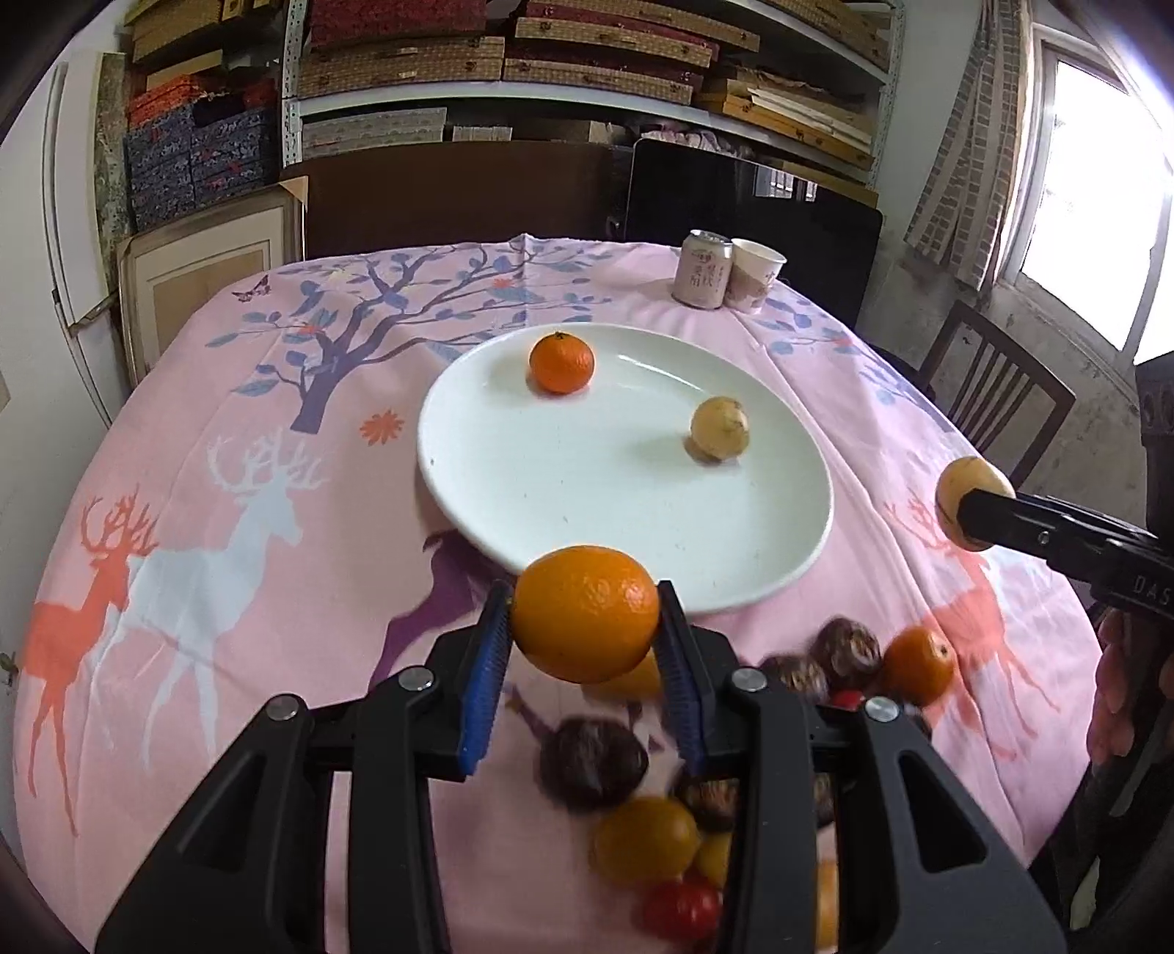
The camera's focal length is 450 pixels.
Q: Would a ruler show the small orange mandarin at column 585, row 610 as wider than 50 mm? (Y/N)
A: N
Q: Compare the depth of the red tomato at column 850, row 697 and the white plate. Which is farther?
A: the white plate
